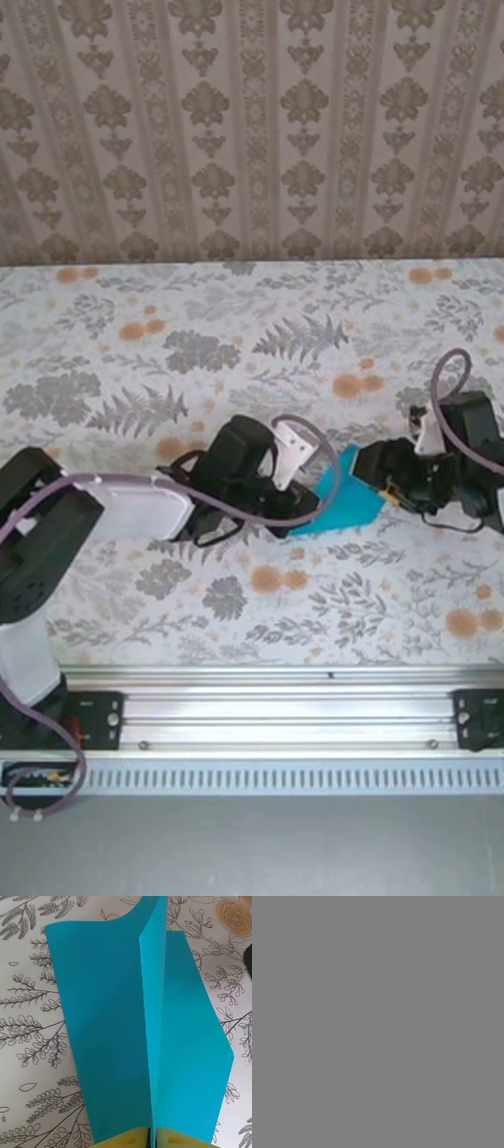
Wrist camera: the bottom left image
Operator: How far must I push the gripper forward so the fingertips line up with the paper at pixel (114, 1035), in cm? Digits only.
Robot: 5.0
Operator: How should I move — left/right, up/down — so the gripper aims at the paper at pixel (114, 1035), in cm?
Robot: left 1.9 and up 2.1
